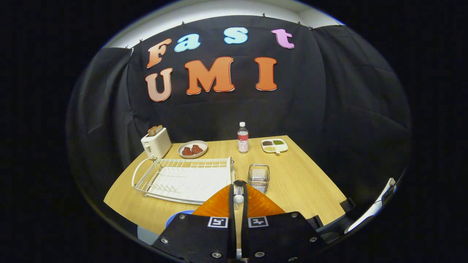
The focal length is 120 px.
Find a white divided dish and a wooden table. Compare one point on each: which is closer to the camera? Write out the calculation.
White divided dish: at (274, 145), depth ≈ 66.7 cm
Wooden table: at (292, 175), depth ≈ 43.4 cm
Comparison: 43.4 < 66.7
Closer to the camera: wooden table
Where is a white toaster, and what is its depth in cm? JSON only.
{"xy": [156, 143], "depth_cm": 57.6}
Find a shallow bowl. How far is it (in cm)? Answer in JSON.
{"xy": [192, 148], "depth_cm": 70.2}
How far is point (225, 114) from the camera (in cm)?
82.7
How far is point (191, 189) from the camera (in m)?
0.41
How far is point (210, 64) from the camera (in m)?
0.66
